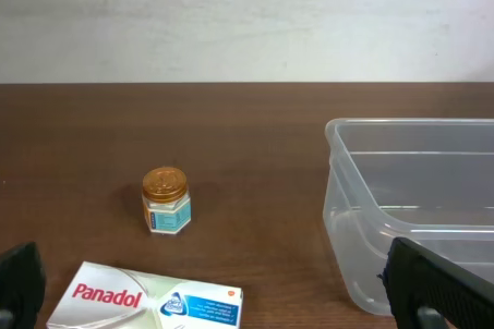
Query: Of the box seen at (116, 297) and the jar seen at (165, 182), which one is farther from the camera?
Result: the jar
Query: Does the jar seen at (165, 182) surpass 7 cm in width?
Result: no
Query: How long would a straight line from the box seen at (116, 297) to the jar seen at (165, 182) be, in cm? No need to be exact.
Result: 10 cm
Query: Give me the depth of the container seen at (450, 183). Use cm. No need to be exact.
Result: 35 cm
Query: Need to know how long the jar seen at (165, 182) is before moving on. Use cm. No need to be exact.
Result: 6 cm
